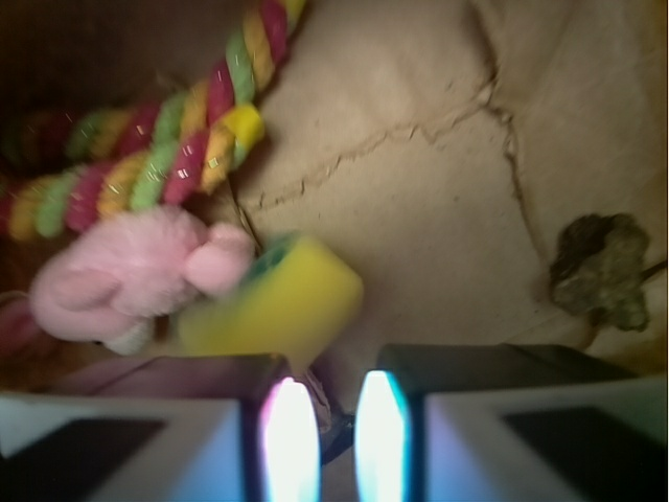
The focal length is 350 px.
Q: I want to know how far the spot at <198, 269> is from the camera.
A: The spot at <198, 269> sits 13.3 centimetres from the camera.
